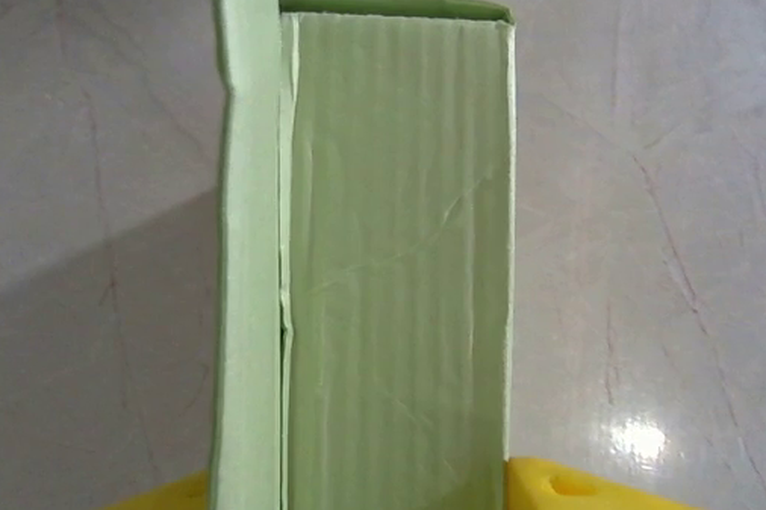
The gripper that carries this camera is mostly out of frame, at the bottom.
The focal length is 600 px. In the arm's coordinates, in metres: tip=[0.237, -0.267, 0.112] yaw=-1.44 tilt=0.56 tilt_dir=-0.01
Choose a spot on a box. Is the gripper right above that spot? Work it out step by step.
Box: at (392, 326)
Spot straight below the gripper: (388, 491)
Gap right in the image ≈ 0.000 m
Gap up in the image ≈ 0.025 m
Image right, in the arm's axes = (cos(yaw), sin(yaw)) = (cos(-1.44), sin(-1.44)) = (0.130, -0.991)
Image up, in the arm's axes = (-sin(yaw), cos(yaw)) = (0.991, 0.130)
Move = gap right × image right + gap up × image up = 0.000 × (0.130, -0.991) + 0.025 × (0.991, 0.130) = (0.025, 0.003) m
New position = tip + move = (0.237, -0.267) + (0.025, 0.003) = (0.262, -0.264) m
Distance to move = √(0.025² + 0.003²) = 0.025 m
Lined up (within 0.02 m)? 0.025 ≥ 0.02, so no
